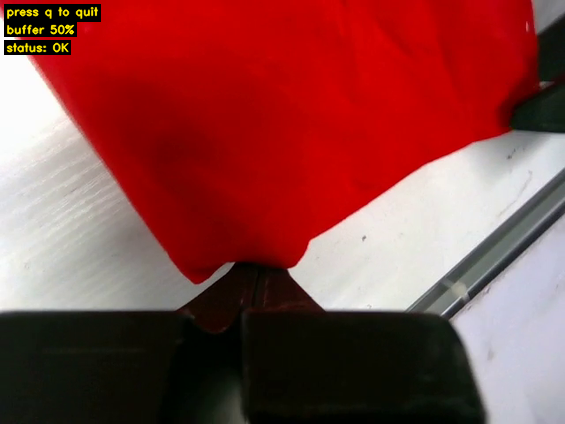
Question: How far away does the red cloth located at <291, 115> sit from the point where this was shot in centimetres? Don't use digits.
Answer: thirteen centimetres

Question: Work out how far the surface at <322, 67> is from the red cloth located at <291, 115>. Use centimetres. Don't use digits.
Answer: two centimetres

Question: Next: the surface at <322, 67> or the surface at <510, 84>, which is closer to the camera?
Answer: the surface at <322, 67>

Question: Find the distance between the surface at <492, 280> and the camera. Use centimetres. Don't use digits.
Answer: twenty-three centimetres

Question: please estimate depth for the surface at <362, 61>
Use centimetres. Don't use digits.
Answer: thirteen centimetres

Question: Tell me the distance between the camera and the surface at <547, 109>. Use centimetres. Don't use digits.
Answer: fourteen centimetres

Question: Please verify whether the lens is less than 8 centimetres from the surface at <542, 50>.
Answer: no

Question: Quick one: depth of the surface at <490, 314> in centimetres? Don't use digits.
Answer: twenty-five centimetres

